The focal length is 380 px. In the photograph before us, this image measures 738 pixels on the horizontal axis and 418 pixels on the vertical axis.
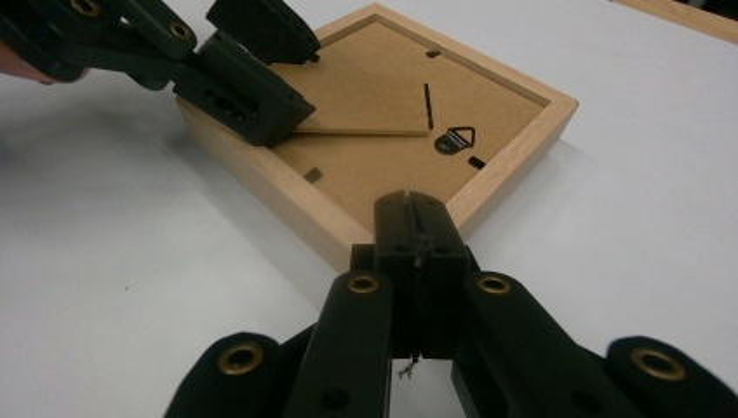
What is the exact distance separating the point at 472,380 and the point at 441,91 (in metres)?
0.13

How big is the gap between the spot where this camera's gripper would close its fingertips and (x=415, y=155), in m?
0.03

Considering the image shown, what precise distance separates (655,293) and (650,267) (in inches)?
0.45

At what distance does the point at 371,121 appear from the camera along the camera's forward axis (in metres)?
0.14

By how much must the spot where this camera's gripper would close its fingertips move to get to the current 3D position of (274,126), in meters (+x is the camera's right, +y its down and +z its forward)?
(-0.041, -0.034, 0.016)

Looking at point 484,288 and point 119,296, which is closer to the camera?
point 484,288

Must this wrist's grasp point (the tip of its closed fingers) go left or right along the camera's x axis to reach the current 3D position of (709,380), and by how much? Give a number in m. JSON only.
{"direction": "right", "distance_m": 0.038}

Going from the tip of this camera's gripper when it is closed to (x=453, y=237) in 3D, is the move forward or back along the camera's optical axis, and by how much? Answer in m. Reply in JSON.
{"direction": "back", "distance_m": 0.031}

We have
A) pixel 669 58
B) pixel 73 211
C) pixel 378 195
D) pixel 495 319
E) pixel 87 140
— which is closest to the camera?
pixel 495 319

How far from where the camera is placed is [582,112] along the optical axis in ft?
0.67

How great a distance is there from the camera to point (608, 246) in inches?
6.00

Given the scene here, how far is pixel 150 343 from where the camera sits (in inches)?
4.85

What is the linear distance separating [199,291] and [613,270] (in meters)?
0.16

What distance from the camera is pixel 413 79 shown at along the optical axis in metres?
0.16

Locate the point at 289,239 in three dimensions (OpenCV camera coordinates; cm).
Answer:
(-3.1, 1.2, 14.9)

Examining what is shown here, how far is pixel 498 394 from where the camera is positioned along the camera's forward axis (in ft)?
0.21

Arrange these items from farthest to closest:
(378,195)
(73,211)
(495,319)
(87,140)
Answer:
(87,140), (73,211), (378,195), (495,319)

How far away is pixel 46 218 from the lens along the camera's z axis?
151 millimetres

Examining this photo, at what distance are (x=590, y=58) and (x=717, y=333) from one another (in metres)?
0.17

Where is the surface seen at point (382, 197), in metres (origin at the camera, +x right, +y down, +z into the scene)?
(0.004, -0.003, 0.106)

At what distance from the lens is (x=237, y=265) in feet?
0.46

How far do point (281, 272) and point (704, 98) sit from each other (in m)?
0.25

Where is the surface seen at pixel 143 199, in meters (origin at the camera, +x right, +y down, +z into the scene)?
(-0.094, -0.004, 0.158)

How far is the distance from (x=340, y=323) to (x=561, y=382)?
0.03 metres

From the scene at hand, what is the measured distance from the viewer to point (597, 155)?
184mm

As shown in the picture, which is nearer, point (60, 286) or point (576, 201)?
point (60, 286)

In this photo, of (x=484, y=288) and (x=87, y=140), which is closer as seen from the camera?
(x=484, y=288)
